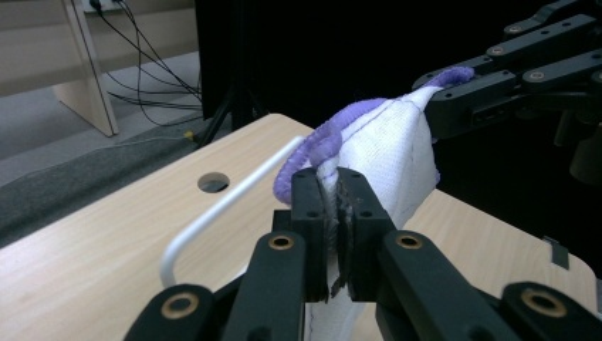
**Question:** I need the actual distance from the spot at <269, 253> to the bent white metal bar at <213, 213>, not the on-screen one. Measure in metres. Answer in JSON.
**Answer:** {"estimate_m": 0.371}

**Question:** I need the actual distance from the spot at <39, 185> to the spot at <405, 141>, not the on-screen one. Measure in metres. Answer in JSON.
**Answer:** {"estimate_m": 1.570}

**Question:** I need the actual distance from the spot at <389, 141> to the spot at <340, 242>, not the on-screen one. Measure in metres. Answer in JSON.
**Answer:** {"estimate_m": 0.047}

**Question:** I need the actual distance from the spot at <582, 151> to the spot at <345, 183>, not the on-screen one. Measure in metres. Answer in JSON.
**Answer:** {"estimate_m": 0.181}

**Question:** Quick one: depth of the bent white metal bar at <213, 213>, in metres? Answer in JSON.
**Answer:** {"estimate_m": 0.417}

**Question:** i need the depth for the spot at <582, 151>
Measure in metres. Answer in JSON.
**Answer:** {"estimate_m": 0.181}

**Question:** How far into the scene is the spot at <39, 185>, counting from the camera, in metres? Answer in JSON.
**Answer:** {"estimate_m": 1.236}

